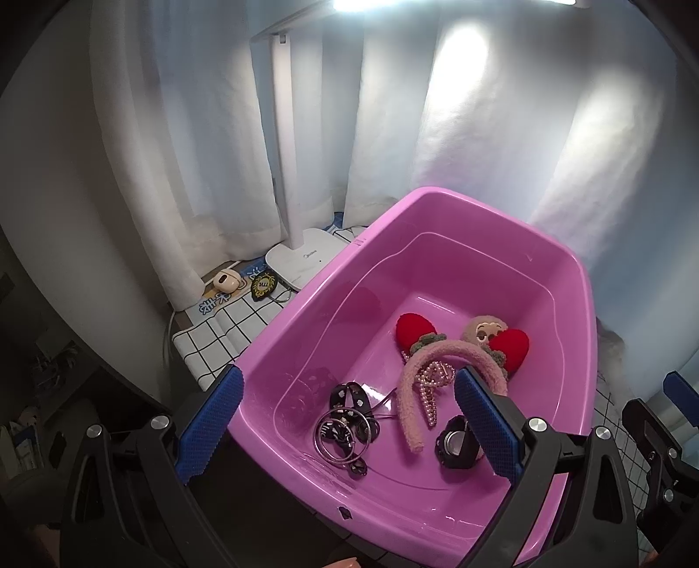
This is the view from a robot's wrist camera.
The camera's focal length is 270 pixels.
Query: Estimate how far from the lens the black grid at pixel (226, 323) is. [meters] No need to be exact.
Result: 0.40 m
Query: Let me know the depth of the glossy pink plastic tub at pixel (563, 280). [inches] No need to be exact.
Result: 11 in
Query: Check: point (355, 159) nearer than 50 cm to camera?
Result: yes
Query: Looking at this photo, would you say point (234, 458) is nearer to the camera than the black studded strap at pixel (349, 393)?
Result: no
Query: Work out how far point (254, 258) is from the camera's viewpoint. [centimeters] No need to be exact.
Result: 50 cm
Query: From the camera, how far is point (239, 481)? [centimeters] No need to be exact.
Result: 81 cm
